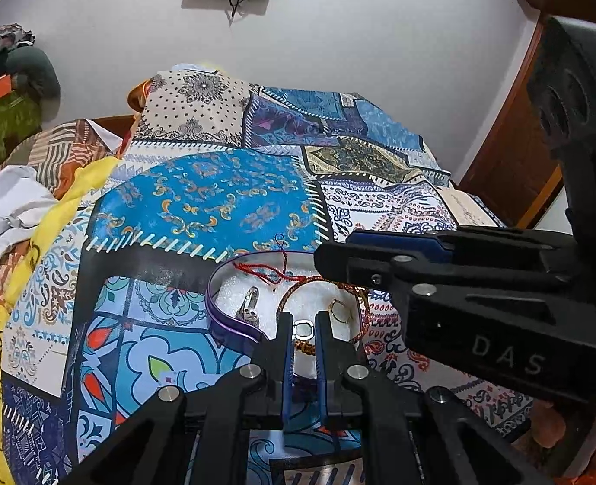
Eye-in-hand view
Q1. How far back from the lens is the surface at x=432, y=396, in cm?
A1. It's 6.1 centimeters away.

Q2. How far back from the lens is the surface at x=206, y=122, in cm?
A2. It's 45.1 centimeters away.

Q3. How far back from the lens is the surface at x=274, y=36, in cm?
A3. It's 105.1 centimeters away.

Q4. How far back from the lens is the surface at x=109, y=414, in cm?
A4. It's 10.2 centimeters away.

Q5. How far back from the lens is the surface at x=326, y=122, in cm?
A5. It's 65.7 centimeters away.

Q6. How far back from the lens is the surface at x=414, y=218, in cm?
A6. It's 27.5 centimeters away.

